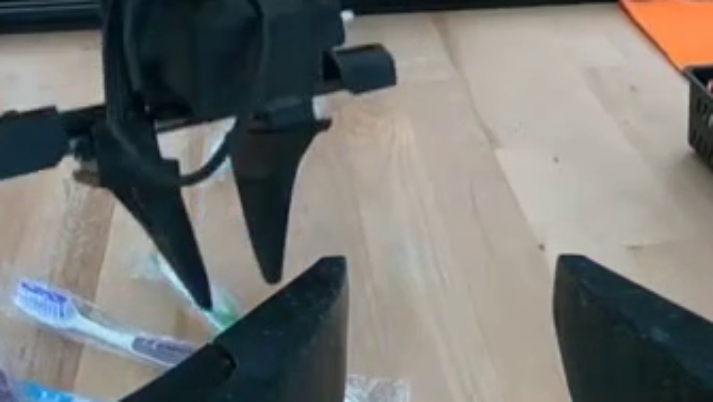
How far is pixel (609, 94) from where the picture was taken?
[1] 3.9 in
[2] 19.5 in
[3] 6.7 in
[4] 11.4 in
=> 2
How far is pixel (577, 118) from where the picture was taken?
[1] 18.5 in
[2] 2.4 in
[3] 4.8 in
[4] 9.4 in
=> 1
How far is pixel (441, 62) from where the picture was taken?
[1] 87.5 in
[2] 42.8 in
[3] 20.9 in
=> 3
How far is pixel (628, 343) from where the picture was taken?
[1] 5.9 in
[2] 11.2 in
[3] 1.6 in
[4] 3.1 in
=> 4
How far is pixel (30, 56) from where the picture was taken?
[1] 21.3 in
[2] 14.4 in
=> 1
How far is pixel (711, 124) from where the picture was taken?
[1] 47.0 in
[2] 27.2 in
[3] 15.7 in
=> 3
